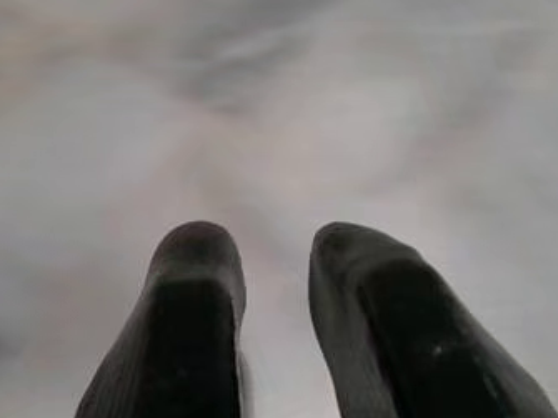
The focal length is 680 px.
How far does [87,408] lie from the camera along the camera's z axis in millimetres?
67

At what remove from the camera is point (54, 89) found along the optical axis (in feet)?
2.533

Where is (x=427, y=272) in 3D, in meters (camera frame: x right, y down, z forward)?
(0.016, 0.007, 0.077)

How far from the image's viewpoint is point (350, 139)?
802 millimetres

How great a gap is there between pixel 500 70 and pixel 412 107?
120 millimetres

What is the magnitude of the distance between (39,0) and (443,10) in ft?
1.612

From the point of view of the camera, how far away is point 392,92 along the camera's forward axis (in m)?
0.819

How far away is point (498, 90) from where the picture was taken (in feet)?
2.758

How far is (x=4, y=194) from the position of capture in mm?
748

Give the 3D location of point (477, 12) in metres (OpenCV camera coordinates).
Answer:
(0.239, -0.239, 0.846)

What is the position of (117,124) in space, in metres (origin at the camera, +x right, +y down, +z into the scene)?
(-0.189, -0.098, 0.771)

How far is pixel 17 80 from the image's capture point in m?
0.770

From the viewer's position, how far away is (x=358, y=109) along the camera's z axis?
809mm

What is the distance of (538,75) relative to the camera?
2.788 ft
